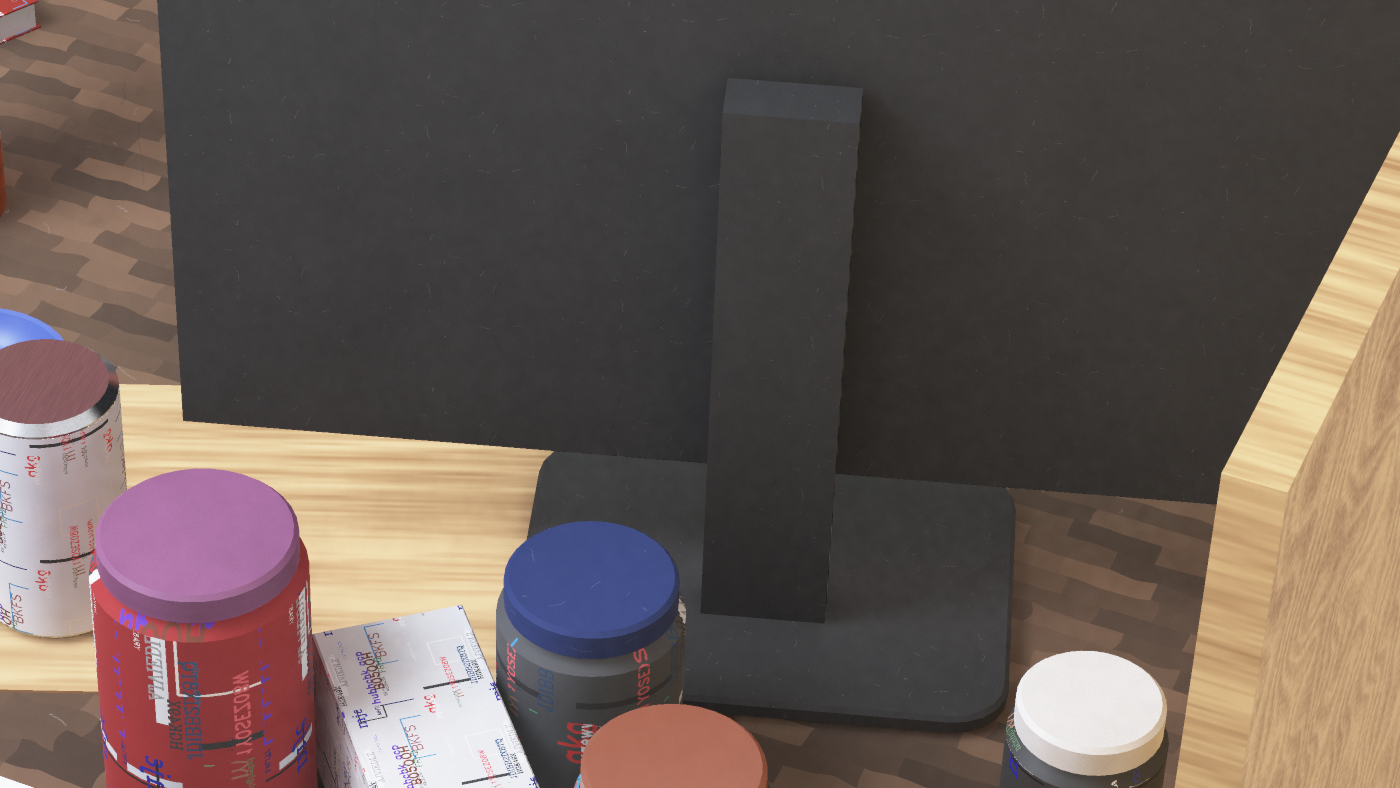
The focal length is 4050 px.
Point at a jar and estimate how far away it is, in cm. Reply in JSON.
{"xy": [203, 636], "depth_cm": 159.0}
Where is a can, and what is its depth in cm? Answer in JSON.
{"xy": [54, 480], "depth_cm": 172.1}
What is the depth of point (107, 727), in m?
1.649
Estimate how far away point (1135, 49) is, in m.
1.620
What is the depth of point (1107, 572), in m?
1.842
